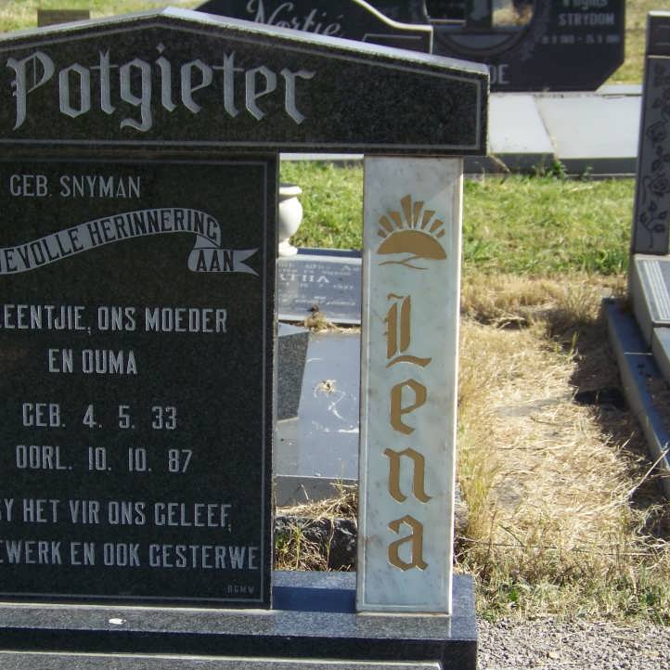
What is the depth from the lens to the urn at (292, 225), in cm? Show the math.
Edges: (290, 185), (290, 256)
Physical span parallel to the image plane: about 19.6 cm
Apparent span = 256 - 185 = 71 px
Focal length: about 2250 px
Distance from the camera = focal length * physical span / apparent span = 2250 * 19.6 / 71 = 621.1 cm
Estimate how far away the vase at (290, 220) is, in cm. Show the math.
Edges: (290, 185), (290, 256)
Physical span parallel to the image plane: about 19.7 cm
Apparent span = 256 - 185 = 71 px
Distance from the camera = focal length * physical span / apparent span = 2250 * 19.7 / 71 = 624.3 cm
